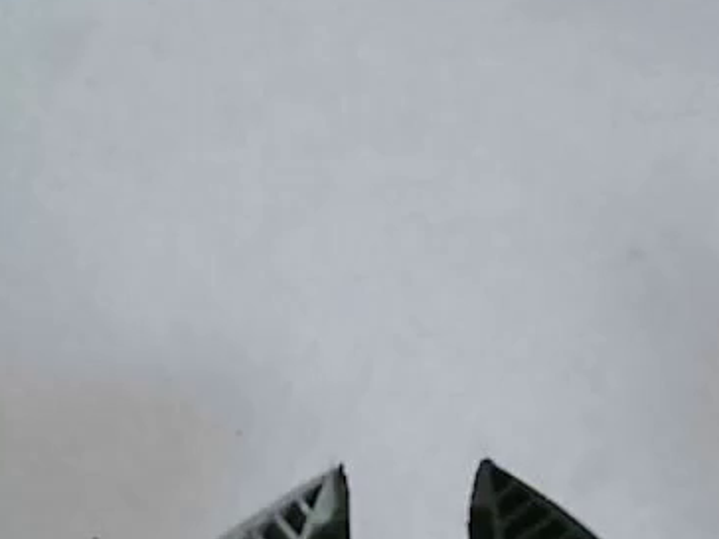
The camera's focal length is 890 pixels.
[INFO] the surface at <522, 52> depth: 28.3 cm
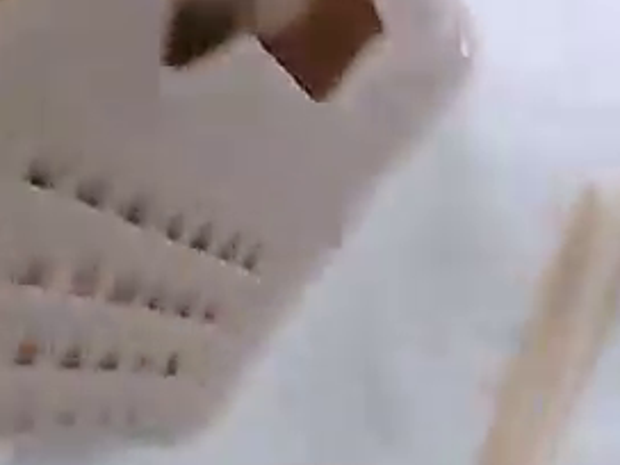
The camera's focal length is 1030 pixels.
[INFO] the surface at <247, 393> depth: 26.8 cm
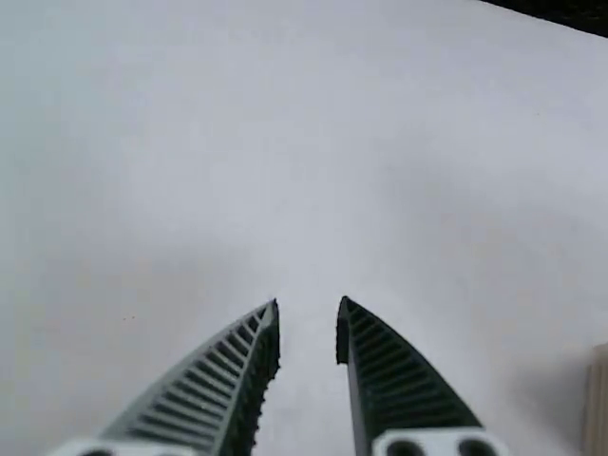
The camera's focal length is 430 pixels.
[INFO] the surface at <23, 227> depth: 20.9 cm
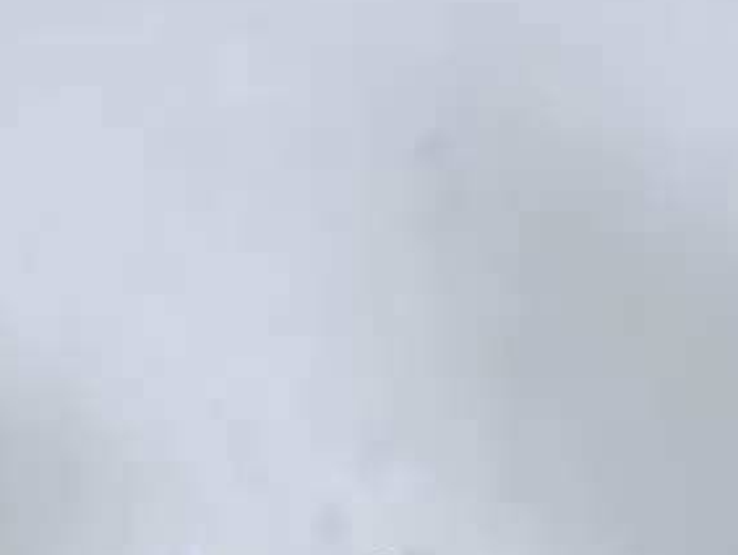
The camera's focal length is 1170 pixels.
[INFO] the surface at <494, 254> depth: 24.3 cm
